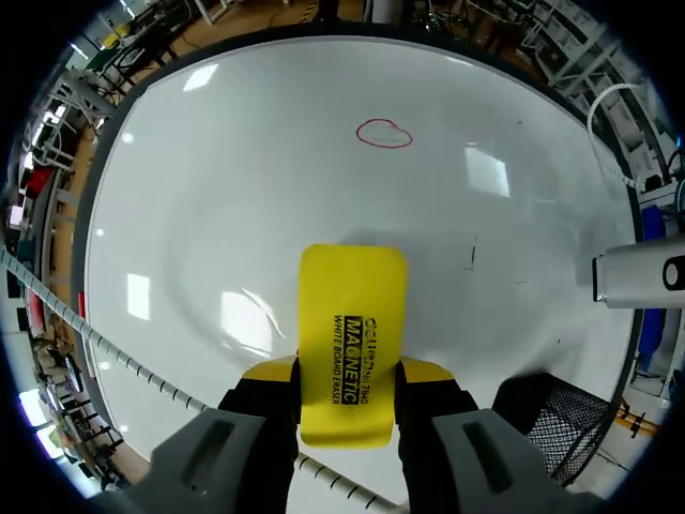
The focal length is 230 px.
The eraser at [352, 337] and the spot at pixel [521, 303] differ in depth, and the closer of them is the eraser at [352, 337].
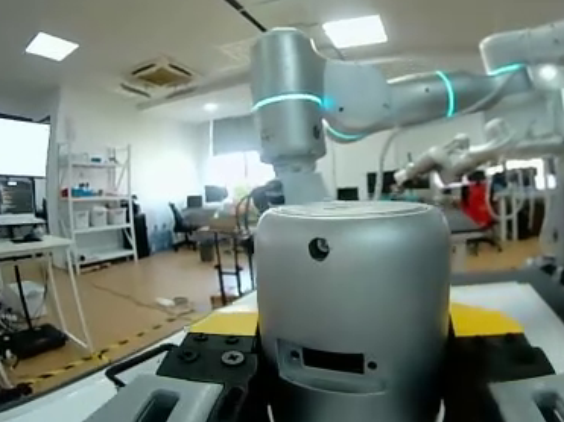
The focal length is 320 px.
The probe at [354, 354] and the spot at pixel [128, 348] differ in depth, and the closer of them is the probe at [354, 354].
